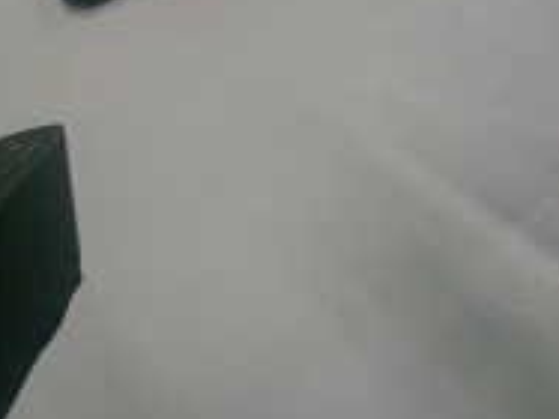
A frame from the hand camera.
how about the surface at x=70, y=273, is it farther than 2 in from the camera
yes

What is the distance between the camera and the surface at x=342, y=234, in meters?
Roughly 0.162 m.

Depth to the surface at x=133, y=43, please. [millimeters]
I'd say 215 mm.

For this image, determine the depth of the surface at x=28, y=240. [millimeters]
Approximately 83 mm.

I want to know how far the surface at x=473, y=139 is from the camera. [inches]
That's 6.4 in.

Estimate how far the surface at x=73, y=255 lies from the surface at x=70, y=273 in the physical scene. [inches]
I'd say 0.1 in.

